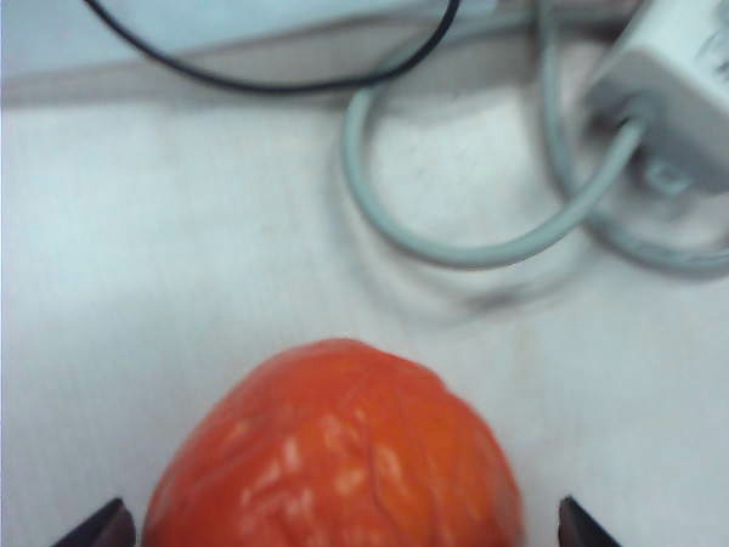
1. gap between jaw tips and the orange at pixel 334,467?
About 0.011 meters.
